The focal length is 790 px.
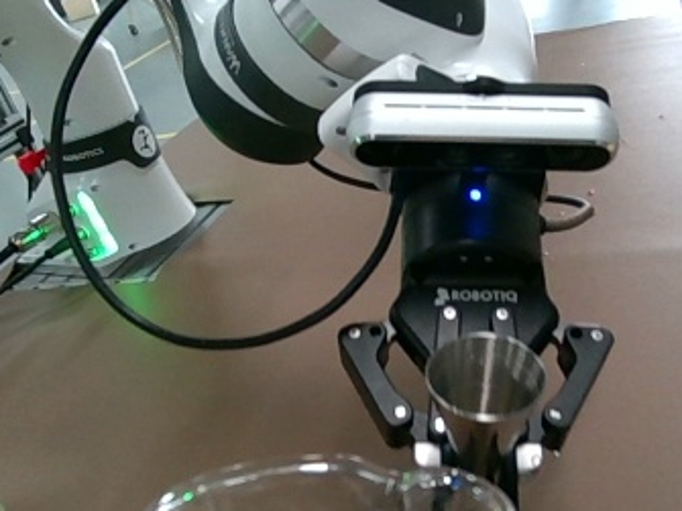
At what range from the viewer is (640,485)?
1.480 feet

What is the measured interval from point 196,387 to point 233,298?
0.14 meters

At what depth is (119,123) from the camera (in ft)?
2.97

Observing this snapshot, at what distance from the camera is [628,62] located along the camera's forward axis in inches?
44.07

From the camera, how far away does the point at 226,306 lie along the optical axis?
79.3 centimetres

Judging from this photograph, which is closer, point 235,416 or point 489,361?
point 489,361

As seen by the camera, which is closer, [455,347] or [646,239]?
[455,347]

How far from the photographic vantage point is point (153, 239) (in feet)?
3.11

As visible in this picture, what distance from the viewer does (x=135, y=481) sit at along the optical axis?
588 mm

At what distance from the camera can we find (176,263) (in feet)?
3.00

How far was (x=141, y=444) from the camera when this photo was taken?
2.058 ft

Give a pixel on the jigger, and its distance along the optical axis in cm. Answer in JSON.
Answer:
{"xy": [487, 379], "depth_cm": 30.1}

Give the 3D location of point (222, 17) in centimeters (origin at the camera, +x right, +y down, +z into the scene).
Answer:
(-6.1, -12.4, 42.8)

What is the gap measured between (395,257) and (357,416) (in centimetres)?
23.3

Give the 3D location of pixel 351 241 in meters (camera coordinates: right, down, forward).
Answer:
(0.012, -0.014, 0.845)

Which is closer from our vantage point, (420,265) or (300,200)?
(420,265)

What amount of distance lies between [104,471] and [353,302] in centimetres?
25.6

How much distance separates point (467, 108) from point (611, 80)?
2.733 feet
